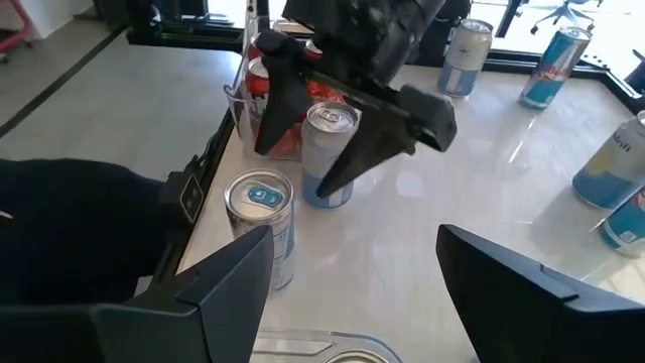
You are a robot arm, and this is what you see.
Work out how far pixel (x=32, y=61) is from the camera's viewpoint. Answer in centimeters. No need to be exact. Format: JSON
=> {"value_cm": 219}
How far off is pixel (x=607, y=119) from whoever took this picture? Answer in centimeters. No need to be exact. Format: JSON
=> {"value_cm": 60}
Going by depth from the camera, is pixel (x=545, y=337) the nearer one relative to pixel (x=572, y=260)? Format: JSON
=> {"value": true}
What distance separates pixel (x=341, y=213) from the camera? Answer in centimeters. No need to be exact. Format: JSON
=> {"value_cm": 41}
